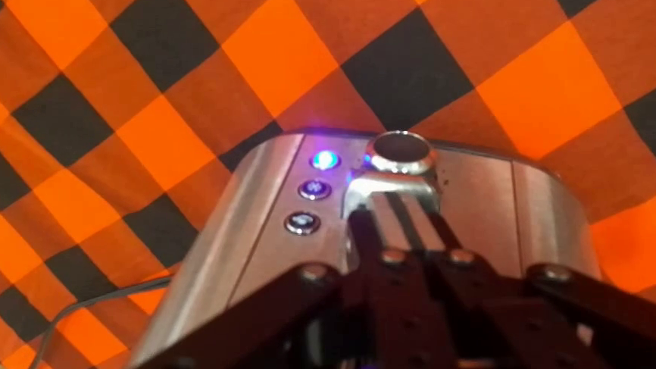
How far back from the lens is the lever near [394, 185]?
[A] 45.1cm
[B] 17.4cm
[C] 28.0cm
B
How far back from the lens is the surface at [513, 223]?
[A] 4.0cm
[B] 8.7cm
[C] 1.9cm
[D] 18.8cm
D
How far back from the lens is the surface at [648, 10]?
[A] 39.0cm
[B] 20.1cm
B
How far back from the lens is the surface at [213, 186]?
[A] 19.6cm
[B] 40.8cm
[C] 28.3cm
C
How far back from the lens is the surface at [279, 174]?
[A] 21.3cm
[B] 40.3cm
A
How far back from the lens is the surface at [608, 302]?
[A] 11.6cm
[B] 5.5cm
A
